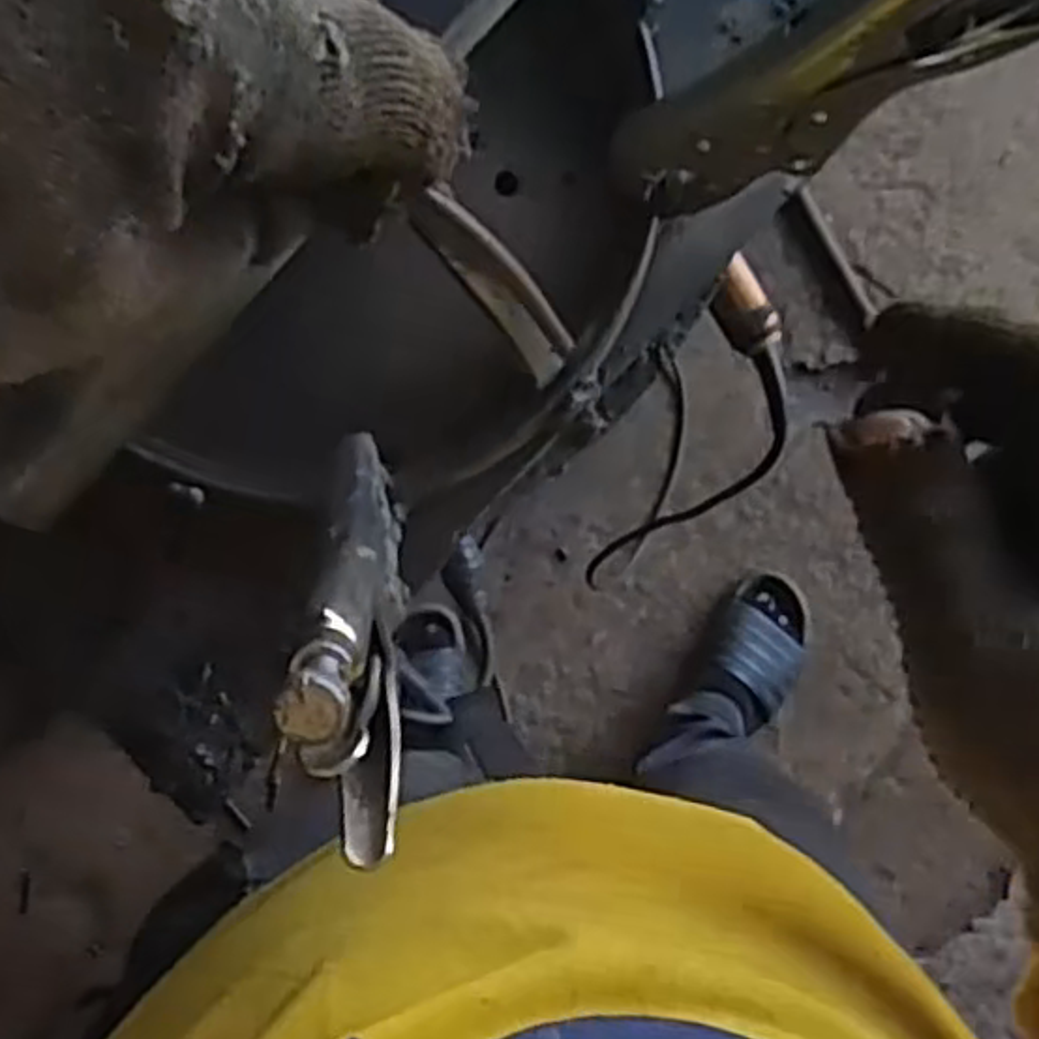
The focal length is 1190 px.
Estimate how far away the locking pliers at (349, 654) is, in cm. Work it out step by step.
Edges: (365, 434), (352, 868)
Actual size across the view ≈ 10.4 cm
Size in the image = √((365 - 352)² + (868 - 434)²) = 434 px
Distance from the camera = focal length × actual size / size in the image = 1190 × 10.4 / 434 = 28.5 cm
